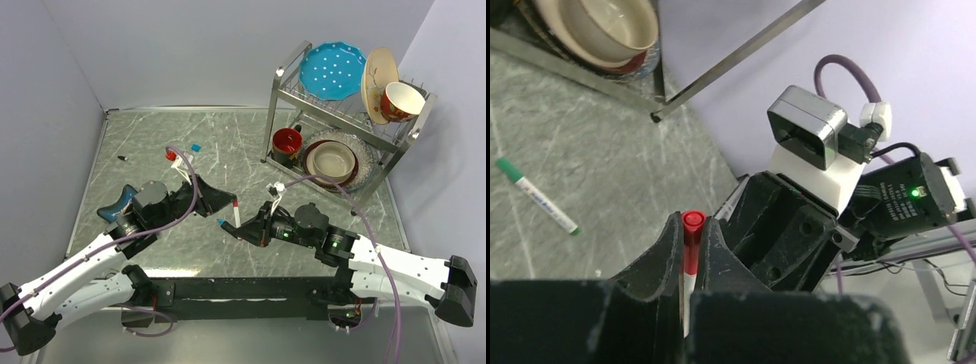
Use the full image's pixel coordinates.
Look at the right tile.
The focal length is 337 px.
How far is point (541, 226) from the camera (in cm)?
39.2
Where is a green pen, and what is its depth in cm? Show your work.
Pixel: (537, 195)
Endpoints: (498, 159), (577, 234)
Span in the image = sqrt((577 - 498)^2 + (234 - 159)^2) = 109 px
Physical span ≈ 12.3 cm
Depth = focal length * physical span / span in the image = 337 * 12.3 / 109 = 38.0 cm
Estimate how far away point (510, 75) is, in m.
0.432
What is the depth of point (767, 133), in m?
0.768
